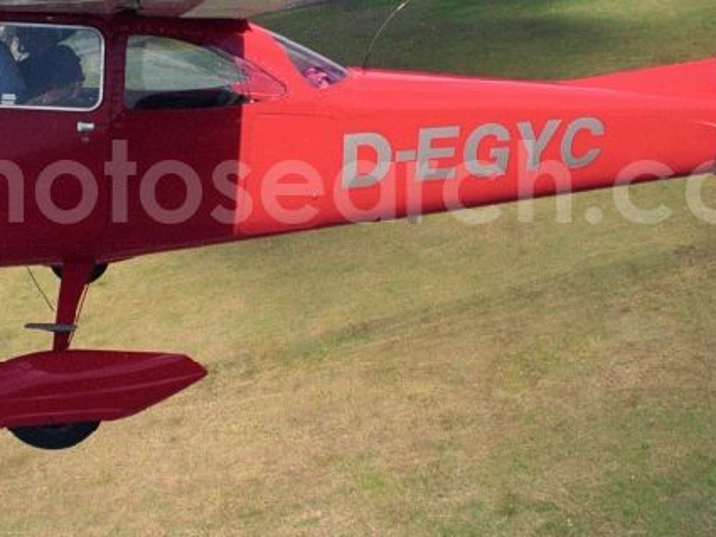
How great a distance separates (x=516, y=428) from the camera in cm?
562

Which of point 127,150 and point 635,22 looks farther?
point 635,22

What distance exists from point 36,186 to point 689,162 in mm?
4051

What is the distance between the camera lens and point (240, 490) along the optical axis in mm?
5078

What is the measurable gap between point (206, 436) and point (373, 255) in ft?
11.4

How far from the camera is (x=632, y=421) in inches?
223

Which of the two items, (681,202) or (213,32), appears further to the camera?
(681,202)

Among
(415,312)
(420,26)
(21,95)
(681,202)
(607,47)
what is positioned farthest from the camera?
(420,26)

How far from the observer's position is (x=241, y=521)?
4865 millimetres

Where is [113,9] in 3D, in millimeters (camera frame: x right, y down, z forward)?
(-1245, -1322, 3402)

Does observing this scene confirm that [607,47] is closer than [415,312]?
No

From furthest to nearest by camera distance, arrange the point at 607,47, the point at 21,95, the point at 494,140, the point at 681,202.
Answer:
the point at 607,47
the point at 681,202
the point at 494,140
the point at 21,95

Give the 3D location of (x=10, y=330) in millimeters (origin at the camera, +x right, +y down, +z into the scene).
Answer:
(-3623, 655, 6969)

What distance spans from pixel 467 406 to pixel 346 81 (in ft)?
9.30

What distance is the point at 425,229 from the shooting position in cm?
898

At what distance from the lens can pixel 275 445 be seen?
546 centimetres

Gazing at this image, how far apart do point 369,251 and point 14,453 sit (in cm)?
451

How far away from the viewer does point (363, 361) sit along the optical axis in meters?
6.43

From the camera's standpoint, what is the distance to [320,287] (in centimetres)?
776

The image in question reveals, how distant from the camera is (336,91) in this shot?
4.12 m

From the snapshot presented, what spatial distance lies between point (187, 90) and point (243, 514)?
9.46 ft

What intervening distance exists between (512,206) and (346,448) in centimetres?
492

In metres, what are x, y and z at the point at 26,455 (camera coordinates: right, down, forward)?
(-2.68, 1.50, 5.45)
